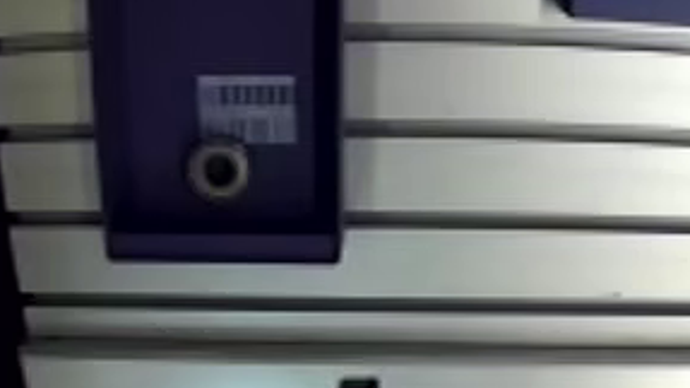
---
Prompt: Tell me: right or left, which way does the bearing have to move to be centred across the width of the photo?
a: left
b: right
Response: b: right

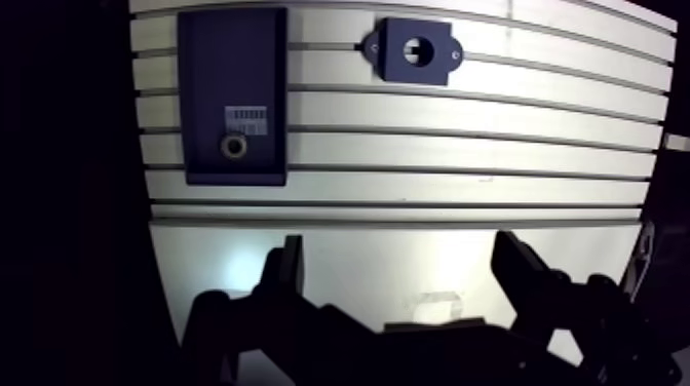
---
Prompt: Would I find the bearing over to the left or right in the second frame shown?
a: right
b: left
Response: b: left

